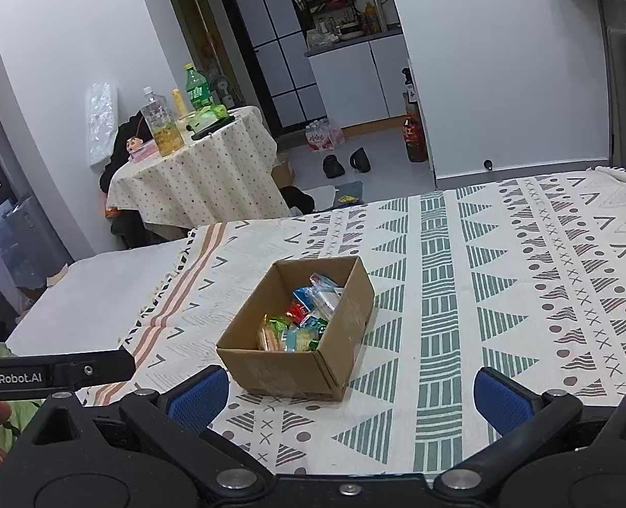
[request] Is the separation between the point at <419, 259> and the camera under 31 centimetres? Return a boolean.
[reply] false
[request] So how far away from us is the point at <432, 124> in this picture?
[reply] 162.9 centimetres or so.
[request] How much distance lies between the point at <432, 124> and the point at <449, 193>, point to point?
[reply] About 95.8 centimetres.
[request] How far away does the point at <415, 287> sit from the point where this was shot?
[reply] Somewhere near 61.0 centimetres.
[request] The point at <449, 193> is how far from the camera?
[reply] 82.2 centimetres or so.
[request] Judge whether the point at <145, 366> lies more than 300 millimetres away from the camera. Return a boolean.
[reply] true
